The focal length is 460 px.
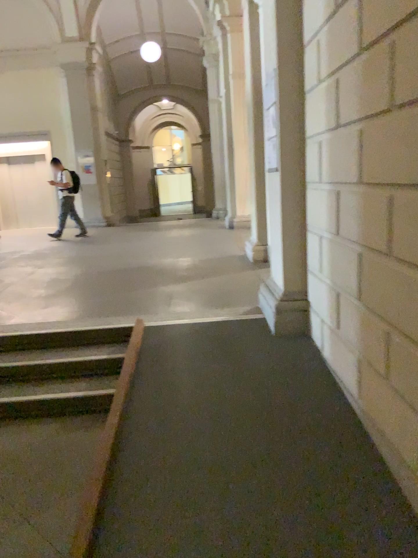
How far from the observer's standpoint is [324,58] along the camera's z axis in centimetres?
254

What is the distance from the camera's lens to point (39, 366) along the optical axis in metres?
3.53

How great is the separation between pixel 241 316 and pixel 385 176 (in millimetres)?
2162

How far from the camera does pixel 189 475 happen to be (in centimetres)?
207

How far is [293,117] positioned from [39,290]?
3193 millimetres

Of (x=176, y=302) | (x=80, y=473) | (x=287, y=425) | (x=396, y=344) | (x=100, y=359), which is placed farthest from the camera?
(x=176, y=302)

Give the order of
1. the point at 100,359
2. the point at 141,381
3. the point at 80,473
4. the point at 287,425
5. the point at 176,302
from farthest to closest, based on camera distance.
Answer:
the point at 176,302 → the point at 100,359 → the point at 141,381 → the point at 80,473 → the point at 287,425

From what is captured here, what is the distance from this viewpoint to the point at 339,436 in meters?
2.25

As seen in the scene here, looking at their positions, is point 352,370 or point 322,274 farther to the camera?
point 322,274

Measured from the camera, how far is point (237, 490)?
1965mm

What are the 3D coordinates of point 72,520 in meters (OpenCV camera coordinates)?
(-0.64, 1.16, 2.18)

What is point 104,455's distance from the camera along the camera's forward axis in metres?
2.16

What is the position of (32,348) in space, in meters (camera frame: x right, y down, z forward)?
(-1.38, 0.60, 3.66)

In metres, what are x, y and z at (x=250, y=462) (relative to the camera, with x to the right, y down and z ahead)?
(0.19, 0.87, 2.12)

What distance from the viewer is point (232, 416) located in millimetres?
2482

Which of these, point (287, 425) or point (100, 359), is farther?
point (100, 359)

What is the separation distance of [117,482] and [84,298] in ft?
8.86

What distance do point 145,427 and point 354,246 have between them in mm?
1406

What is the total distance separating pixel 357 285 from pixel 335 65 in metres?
1.12

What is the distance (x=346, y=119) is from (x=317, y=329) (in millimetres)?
1420

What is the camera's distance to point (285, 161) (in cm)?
325

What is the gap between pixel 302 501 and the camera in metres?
1.88

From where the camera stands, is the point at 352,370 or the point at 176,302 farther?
the point at 176,302
